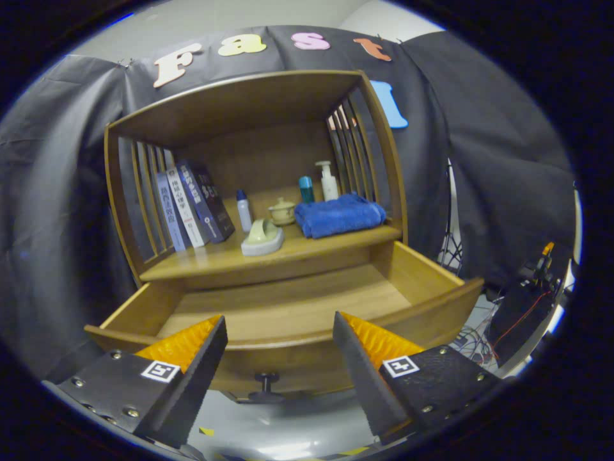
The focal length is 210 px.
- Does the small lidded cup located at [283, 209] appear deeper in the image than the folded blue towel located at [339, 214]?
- Yep.
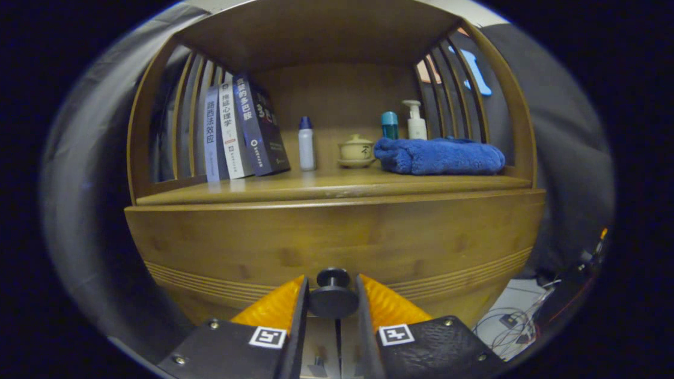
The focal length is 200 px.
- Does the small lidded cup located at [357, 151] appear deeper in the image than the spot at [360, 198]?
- Yep.
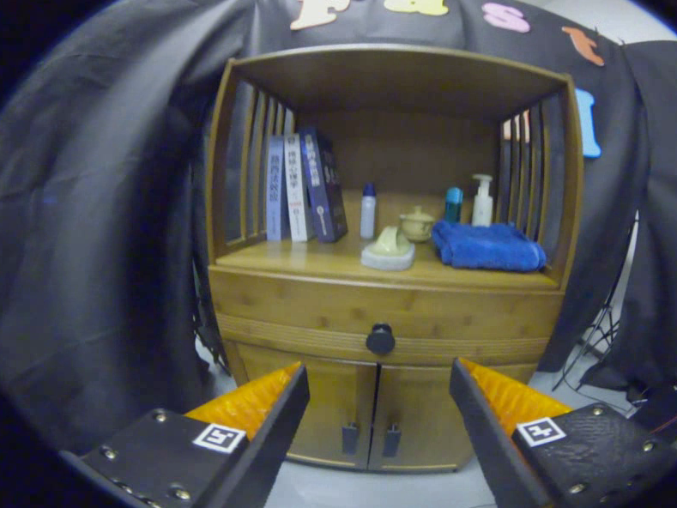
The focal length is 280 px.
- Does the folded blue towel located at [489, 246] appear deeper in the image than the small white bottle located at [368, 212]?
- Nope.
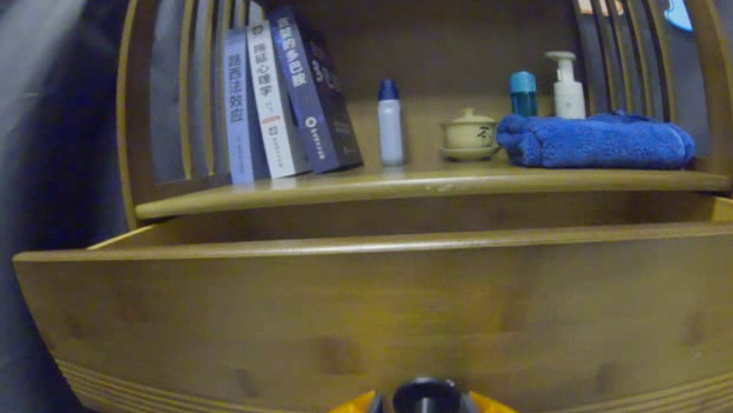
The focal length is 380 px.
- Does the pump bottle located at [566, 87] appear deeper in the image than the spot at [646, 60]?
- Yep.
